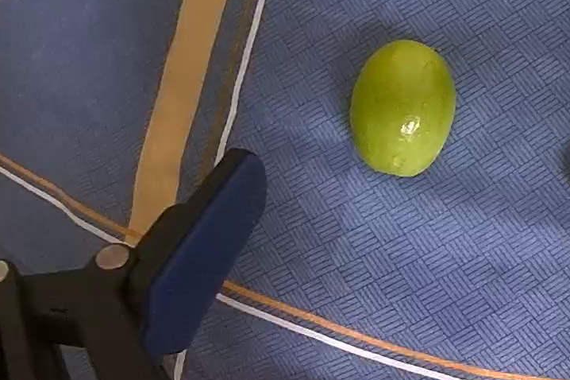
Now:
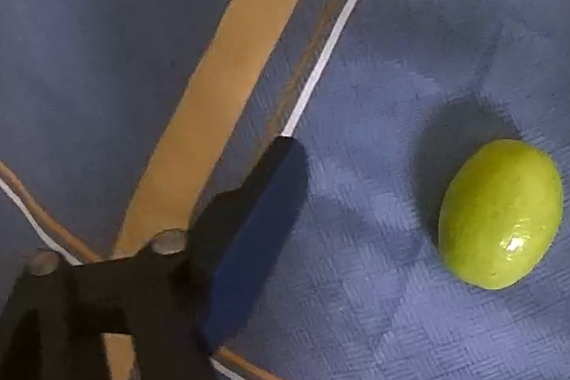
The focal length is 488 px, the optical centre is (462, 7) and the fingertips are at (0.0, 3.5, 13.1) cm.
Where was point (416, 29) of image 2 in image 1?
out of view
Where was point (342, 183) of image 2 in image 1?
[283, 114]
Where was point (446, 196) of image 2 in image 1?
[352, 101]
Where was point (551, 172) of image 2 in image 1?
[428, 57]
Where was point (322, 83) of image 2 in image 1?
[258, 40]
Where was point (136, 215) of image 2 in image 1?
[142, 181]
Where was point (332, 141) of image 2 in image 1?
[271, 84]
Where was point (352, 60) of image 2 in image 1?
[277, 15]
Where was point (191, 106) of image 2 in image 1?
[168, 86]
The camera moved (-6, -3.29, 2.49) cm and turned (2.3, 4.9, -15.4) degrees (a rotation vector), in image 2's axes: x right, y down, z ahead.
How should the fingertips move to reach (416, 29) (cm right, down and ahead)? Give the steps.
In image 1: out of view, so can't triangulate
Estimated depth ≈ 18.9 cm
Right of the camera = (x − centre x) × depth ÷ focal length = (416 − 462) × 18.9 ÷ 488 = -1.8 cm
Down from the camera = (y − centre y) × depth ÷ focal length = (29 − 7) × 18.9 ÷ 488 = 0.9 cm
From the fingertips = (right, down, depth) − fingertips = (-1.8, 0.9, 18.9) − (0.0, 3.5, 13.1) = (-1.8, -2.6, 5.8) cm
Between the fingers? no
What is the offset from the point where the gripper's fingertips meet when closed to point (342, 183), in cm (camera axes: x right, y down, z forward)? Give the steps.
In image 1: (283, 114)
Lens distortion: significant, but it mostly cancels in the depth
Corrected for the turn = (283, 114) rotated by (-2.3, -4.9, 15.4) degrees = (207, 79)
Disparity in x = 207 − 342 = -135 px
Pixels from centre = 207 − 462 = -255 px
Depth = (focal length × move right − pixels from centre × move ahead) ÷ disparity = (488 × (-6) − (-255) × 2.49) ÷ (-135) = (-2928 − (-634.95)) ÷ (-135) = -2293.05 ÷ (-135) = 17.0 cm
Right of the camera ≈ -4.5 cm
Down from the camera ≈ 6.5 cm
From the fingertips = (right, down, depth) − fingertips = (-4.5, 6.5, 17.0) − (0.0, 3.5, 13.1) = (-4.5, 3.0, 3.9) cm
Between the fingers? no
